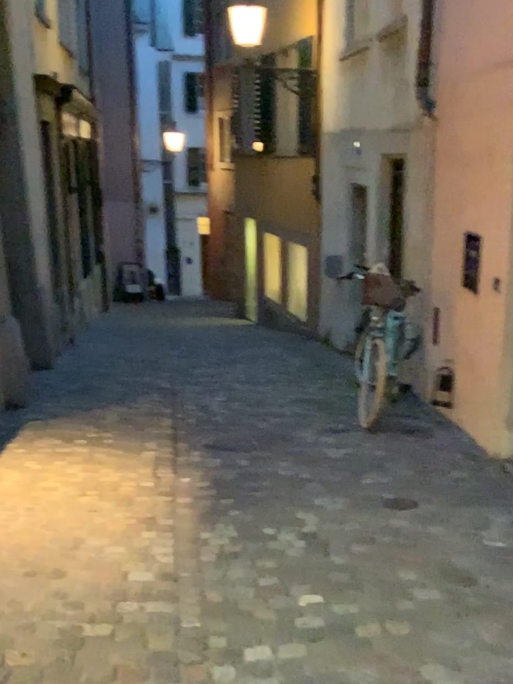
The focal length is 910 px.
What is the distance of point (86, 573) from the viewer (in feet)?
11.8

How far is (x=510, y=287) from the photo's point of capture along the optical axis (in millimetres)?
4878

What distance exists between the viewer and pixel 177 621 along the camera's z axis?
317cm

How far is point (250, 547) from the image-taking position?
3.93 metres

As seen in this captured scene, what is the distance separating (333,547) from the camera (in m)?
3.91

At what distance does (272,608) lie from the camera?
328 cm

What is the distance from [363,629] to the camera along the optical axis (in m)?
3.06
